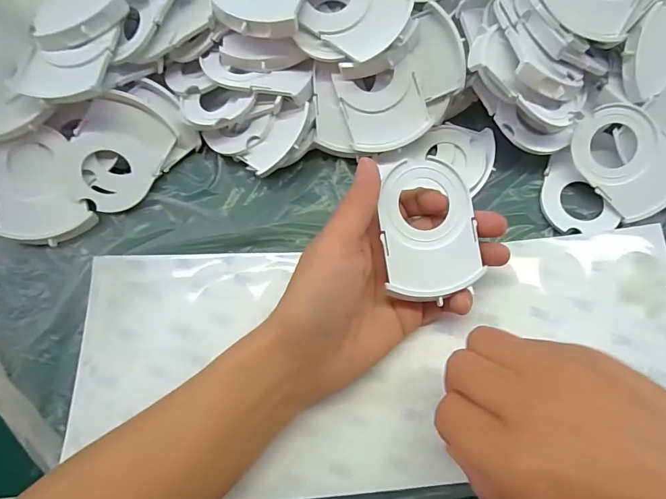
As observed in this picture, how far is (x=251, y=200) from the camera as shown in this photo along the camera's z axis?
29.8cm

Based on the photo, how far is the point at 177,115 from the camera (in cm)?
30.3

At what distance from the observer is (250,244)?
0.286m

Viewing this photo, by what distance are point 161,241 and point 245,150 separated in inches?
3.35

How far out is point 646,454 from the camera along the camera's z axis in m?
0.129

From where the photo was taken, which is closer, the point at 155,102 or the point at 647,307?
the point at 647,307

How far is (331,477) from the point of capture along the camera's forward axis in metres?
0.232

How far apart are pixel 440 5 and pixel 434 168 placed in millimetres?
121

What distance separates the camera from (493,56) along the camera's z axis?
0.245 m

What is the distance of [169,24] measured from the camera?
0.942 ft

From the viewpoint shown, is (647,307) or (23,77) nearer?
(647,307)

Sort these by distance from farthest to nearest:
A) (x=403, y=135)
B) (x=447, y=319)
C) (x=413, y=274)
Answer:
(x=403, y=135)
(x=447, y=319)
(x=413, y=274)

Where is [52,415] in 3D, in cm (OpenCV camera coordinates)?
(-16.7, 10.0, 26.9)

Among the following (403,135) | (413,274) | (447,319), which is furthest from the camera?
(403,135)

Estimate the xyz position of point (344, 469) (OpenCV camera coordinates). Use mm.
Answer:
(7, 124, 233)

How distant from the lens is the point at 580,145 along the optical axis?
0.258 meters

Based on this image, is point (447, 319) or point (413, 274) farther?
point (447, 319)

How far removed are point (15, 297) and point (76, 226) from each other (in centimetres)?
6.0

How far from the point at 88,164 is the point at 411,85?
0.742 feet

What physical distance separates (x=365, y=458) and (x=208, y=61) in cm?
27.3

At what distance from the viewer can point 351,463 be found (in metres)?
0.234

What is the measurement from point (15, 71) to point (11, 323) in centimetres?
16.1

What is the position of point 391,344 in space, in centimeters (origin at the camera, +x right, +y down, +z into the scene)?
(3.4, 5.5, 23.7)
